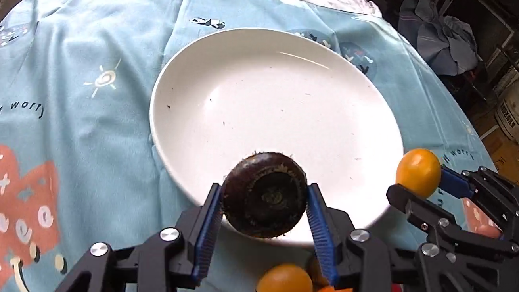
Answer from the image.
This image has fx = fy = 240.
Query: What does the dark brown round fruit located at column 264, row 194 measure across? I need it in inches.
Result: ~1.6 inches.
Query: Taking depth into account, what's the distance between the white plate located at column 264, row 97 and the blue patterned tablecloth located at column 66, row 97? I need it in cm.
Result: ~21.2 centimeters.
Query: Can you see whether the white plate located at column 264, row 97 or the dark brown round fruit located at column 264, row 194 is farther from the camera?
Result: The white plate.
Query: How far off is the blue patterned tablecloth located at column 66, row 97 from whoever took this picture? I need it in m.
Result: ~0.183 meters.
